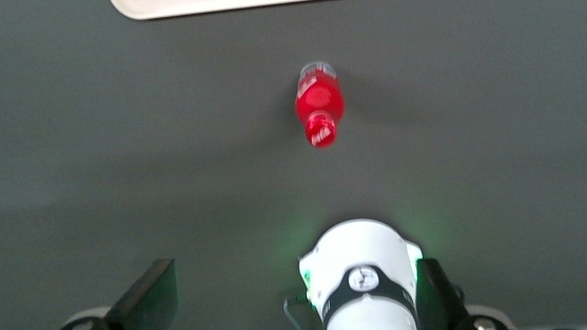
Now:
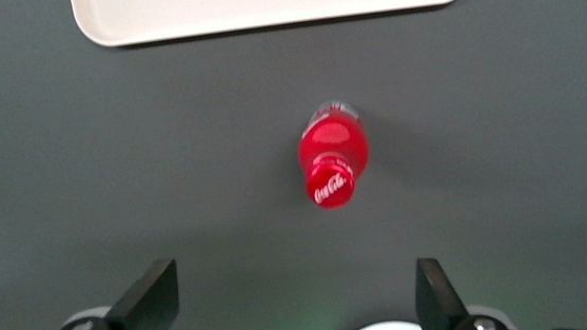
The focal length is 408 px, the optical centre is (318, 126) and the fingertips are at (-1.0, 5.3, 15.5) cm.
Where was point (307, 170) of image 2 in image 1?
[305, 124]
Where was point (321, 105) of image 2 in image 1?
[308, 65]
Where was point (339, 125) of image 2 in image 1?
[325, 89]
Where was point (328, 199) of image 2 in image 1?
[319, 143]
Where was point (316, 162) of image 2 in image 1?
[311, 120]
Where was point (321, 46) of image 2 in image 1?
[308, 20]
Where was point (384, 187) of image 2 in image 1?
[355, 125]
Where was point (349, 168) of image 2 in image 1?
[332, 121]
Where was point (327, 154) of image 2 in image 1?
[317, 113]
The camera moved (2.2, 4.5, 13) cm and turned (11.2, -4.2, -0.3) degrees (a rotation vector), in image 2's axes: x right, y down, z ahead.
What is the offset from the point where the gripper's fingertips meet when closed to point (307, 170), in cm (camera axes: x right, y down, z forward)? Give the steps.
Match in image 1: (305, 124)
Lens distortion: small
Without the rotation = (305, 124) rotated by (-11.2, 4.2, 0.3) degrees = (335, 205)
Shift in y = 205 - 170 = 35 px
Pixels from centre = 205 - 126 = 79 px
Depth = (focal length * move down - pixels from centre * move ahead) / shift = (408 * 4.5 - 79 * 13) / 35 = (1836 - 1027) / 35 = 809 / 35 = 23.1 cm
Right of the camera = (x - centre x) * depth / focal length = (307 - 318) * 23.1 / 408 = -0.6 cm
Down from the camera = (y - centre y) * depth / focal length = (170 - 126) * 23.1 / 408 = 2.5 cm
Offset = (right, down, depth) - fingertips = (-0.6, 2.5, 23.1) - (-1.0, 5.3, 15.5) = (0.4, -2.8, 7.6) cm
Between the fingers? no
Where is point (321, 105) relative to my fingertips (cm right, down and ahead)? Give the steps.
Match in image 1: (308, 65)
Lens distortion: small
Without the rotation = (308, 65) rotated by (-11.2, 4.2, 0.3) degrees = (338, 145)
Shift in y = 145 - 105 = 40 px
Pixels from centre = 145 - 126 = 19 px
Depth = (focal length * move down - pixels from centre * move ahead) / shift = (408 * 4.5 - 19 * 13) / 40 = (1836 - 247) / 40 = 1589 / 40 = 39.7 cm
Right of the camera = (x - centre x) * depth / focal length = (321 - 318) * 39.7 / 408 = 0.3 cm
Down from the camera = (y - centre y) * depth / focal length = (105 - 126) * 39.7 / 408 = -2.0 cm
Offset = (right, down, depth) - fingertips = (0.3, -2.0, 39.7) - (-1.0, 5.3, 15.5) = (1.3, -7.3, 24.2) cm
Between the fingers? no
